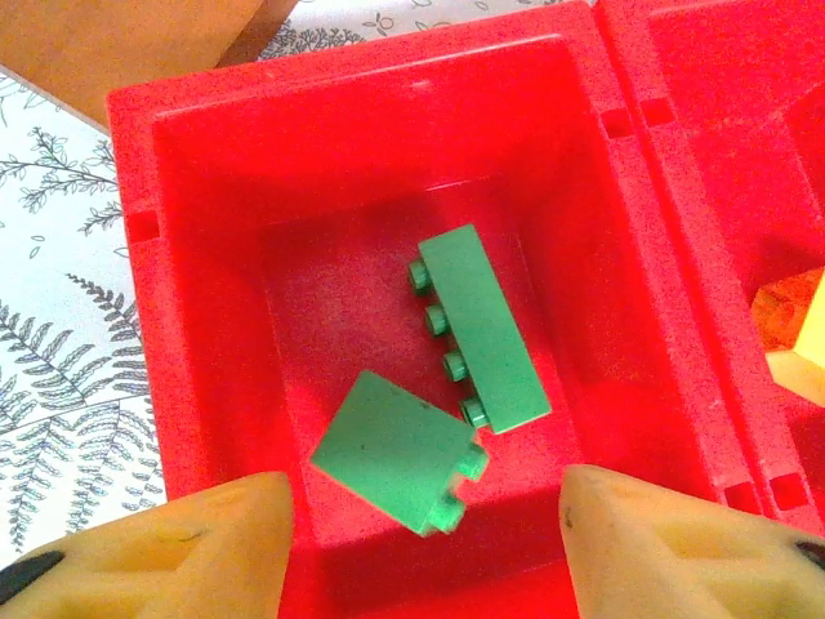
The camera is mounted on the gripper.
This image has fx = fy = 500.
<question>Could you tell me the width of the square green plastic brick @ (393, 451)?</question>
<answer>approx. 1.6 inches</answer>
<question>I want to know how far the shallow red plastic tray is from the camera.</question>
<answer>approx. 4.6 inches</answer>
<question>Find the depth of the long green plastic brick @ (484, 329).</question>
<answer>approx. 6.1 inches</answer>
